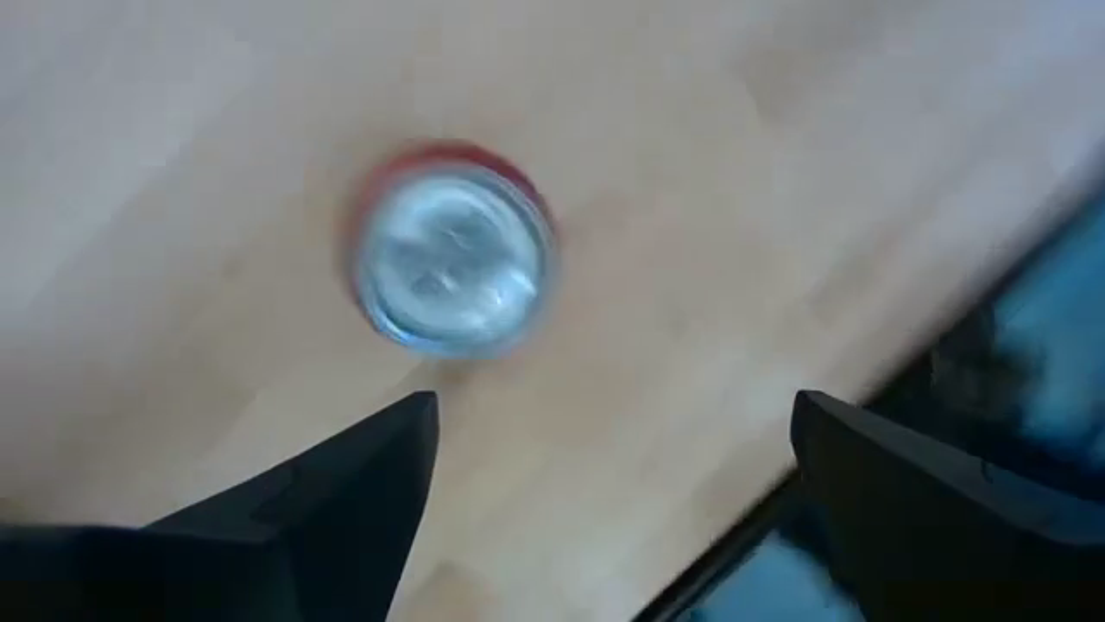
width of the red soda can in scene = 9.9 cm
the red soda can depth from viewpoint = 27.2 cm
